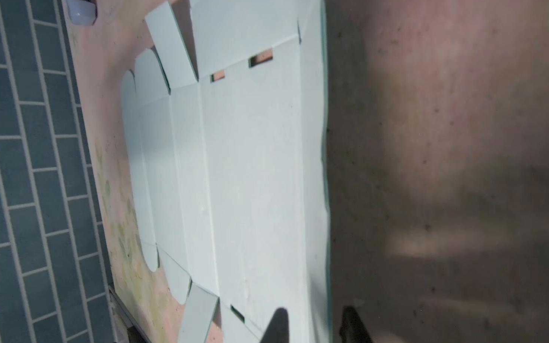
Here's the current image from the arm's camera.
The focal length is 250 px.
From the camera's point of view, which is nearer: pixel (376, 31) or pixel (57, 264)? Pixel (376, 31) is nearer the lens.
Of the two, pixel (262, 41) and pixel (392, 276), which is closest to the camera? Pixel (392, 276), by the look of it.
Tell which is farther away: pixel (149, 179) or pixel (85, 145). Pixel (85, 145).
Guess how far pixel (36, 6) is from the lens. Maybe 60 cm.
